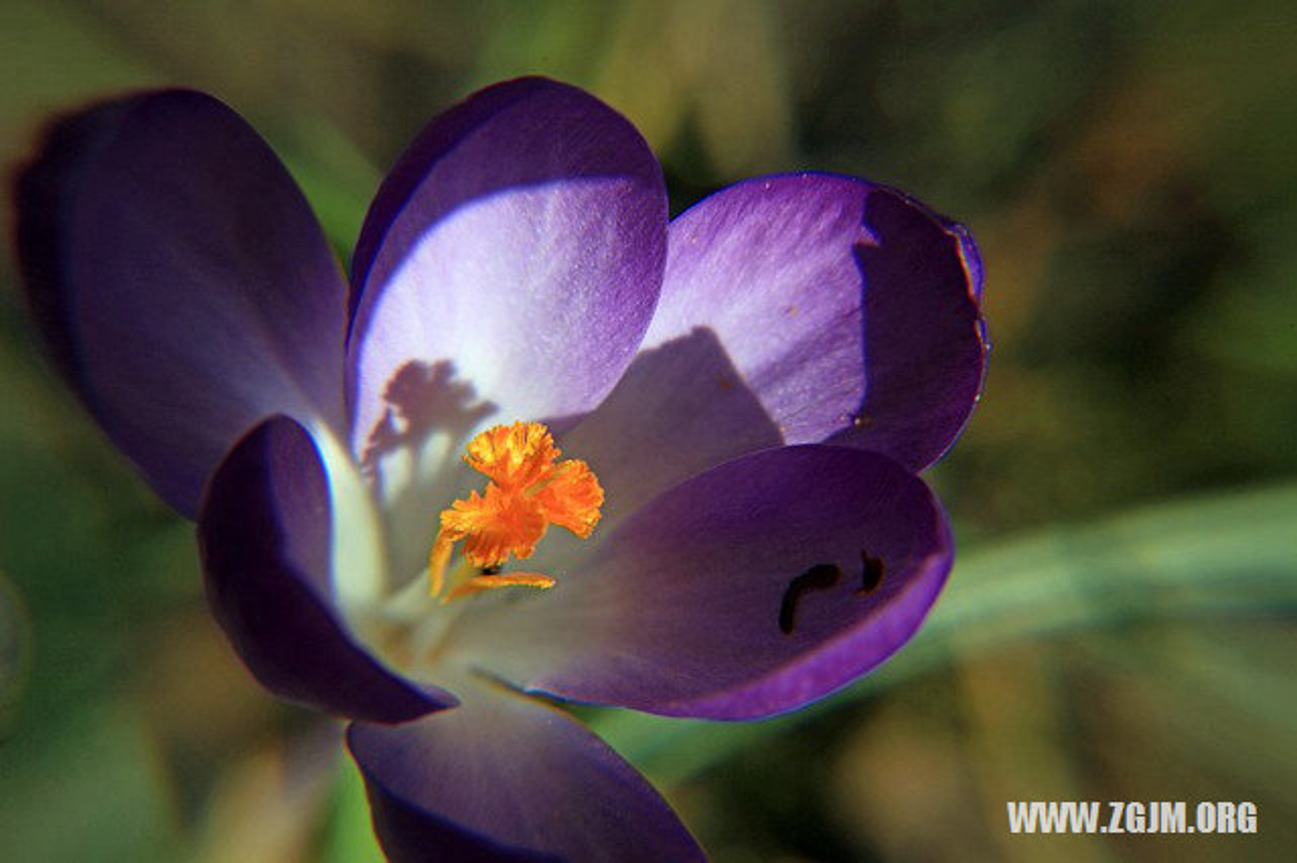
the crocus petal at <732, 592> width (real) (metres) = 0.015
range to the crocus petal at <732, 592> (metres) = 0.122
